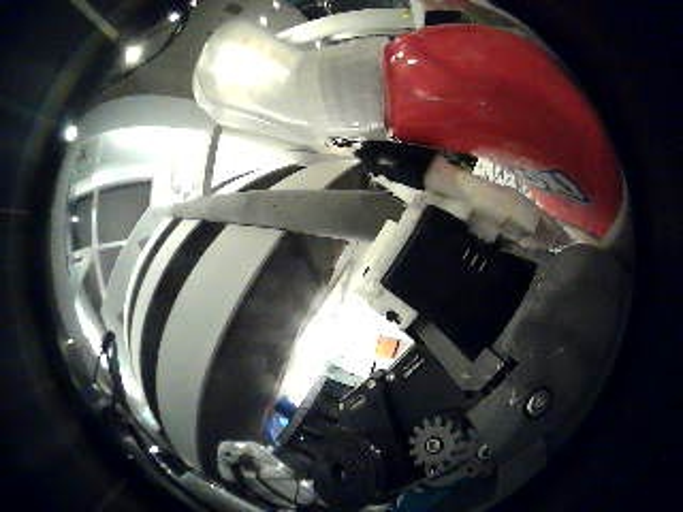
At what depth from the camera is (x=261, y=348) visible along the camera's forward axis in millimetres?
1937

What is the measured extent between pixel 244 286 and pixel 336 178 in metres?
2.357

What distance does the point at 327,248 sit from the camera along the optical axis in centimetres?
309.0

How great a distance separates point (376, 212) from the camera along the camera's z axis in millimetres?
1641

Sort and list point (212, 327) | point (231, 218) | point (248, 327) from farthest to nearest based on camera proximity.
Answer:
point (231, 218) > point (248, 327) > point (212, 327)

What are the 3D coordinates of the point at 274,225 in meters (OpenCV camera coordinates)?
(-0.915, -0.380, 2.115)

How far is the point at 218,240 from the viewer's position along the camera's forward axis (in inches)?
87.36

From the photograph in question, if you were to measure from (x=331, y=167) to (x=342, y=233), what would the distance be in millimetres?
2221

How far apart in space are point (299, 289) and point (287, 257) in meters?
0.682

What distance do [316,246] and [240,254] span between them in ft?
4.091

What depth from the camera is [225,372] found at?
53.49 inches

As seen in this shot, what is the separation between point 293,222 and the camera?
6.577ft

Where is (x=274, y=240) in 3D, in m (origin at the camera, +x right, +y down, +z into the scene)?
(-0.870, -0.166, 2.024)

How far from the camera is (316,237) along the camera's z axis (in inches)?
107.31

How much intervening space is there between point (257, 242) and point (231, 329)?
115.2 centimetres

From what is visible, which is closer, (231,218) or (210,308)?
(210,308)

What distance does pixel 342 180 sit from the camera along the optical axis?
3.030m

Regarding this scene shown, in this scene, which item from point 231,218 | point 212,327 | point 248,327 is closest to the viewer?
point 212,327

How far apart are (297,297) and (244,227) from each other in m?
1.423

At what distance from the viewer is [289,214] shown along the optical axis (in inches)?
79.46

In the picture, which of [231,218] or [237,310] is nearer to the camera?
[237,310]

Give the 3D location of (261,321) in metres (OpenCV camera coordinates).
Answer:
(-1.040, 0.894, 1.897)
